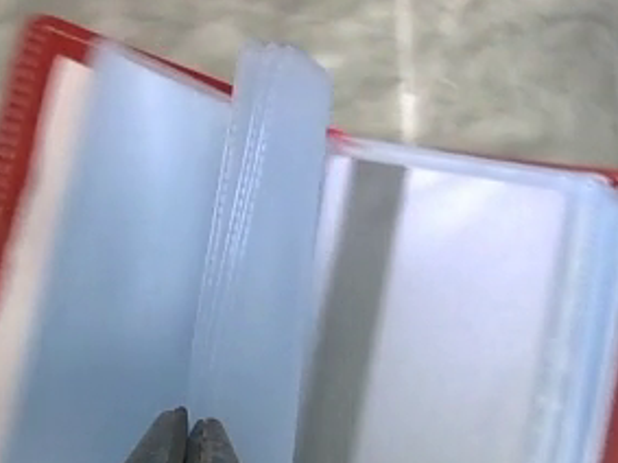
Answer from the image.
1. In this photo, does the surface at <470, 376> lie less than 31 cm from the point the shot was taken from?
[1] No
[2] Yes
2
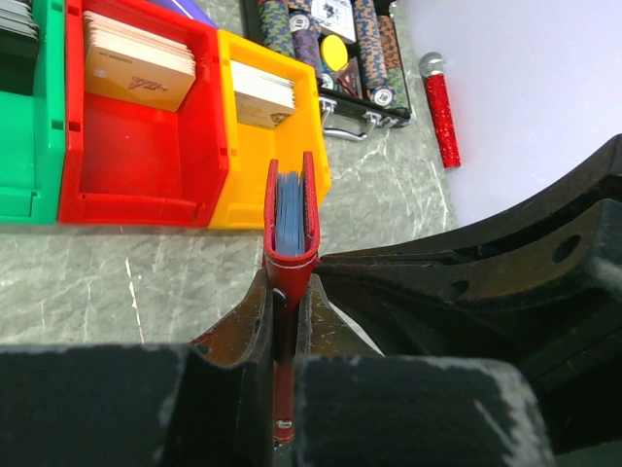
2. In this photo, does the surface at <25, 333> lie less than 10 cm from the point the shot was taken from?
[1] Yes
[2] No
2
